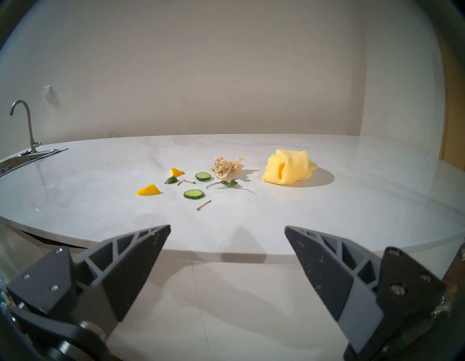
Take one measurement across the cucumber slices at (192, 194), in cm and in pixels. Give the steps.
Real size ≈ 3.0 cm
Edge pixels: (183, 194), (204, 194)
Size in pixels = 204 - 183 = 21 px
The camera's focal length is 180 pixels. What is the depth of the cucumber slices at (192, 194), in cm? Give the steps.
Depth = focal length × real size / size in pixels = 180 × 3.0 / 21 = 25.7 cm
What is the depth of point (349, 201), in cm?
23.0
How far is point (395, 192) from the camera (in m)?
0.246
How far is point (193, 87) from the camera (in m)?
0.990
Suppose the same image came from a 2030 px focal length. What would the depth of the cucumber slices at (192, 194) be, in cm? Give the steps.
Depth = focal length × real size / size in pixels = 2030 × 3.0 / 21 = 290.0 cm
